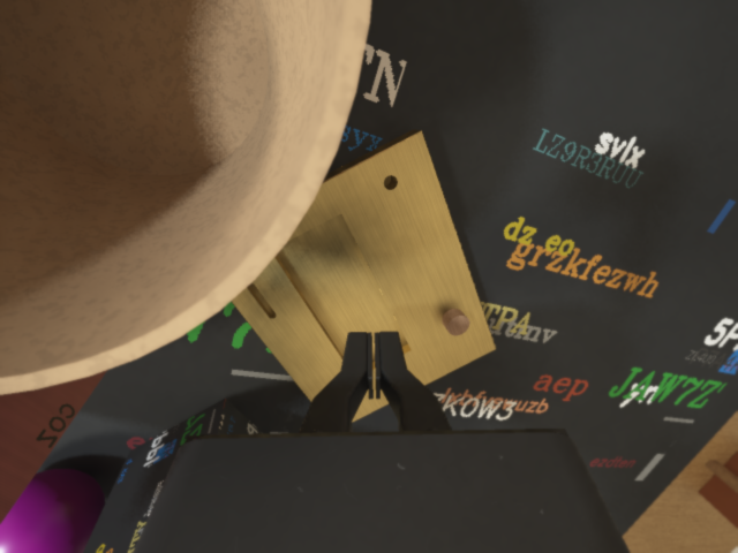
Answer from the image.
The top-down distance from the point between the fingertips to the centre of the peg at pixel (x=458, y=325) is 2.4 inches.
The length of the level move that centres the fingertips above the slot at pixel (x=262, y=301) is 2.0 inches.
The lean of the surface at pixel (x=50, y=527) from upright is 27 degrees.
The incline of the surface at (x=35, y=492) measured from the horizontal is 88 degrees.
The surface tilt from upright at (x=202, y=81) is 90 degrees.
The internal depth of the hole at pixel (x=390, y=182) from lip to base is 0.5 inches.
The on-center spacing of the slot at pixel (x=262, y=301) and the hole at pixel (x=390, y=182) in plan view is 3.4 inches.
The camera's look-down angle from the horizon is 62 degrees.
